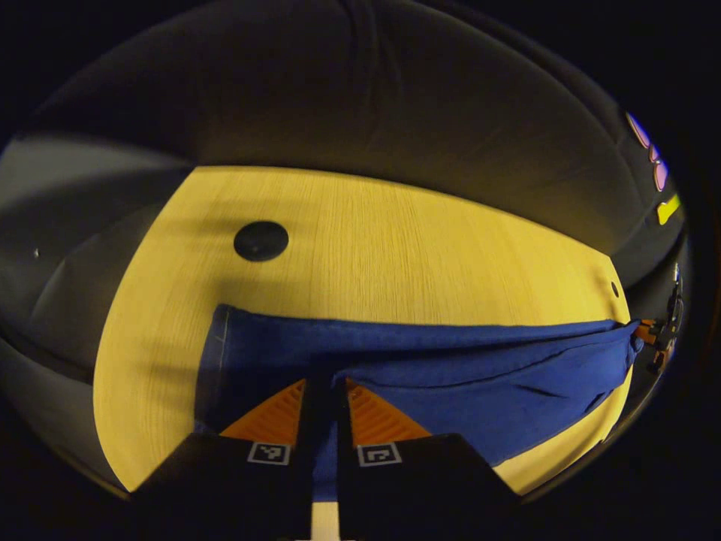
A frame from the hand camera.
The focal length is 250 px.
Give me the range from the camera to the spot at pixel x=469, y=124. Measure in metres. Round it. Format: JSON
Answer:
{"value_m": 0.17}
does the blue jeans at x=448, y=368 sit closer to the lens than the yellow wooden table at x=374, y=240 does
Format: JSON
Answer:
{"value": true}
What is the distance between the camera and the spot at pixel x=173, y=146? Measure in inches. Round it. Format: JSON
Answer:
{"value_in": 7}
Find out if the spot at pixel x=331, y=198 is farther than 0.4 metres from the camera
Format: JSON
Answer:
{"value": false}
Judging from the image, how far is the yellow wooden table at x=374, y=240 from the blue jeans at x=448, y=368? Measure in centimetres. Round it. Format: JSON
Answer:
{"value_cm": 15}
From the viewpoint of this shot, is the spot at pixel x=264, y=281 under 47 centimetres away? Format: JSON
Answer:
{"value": true}
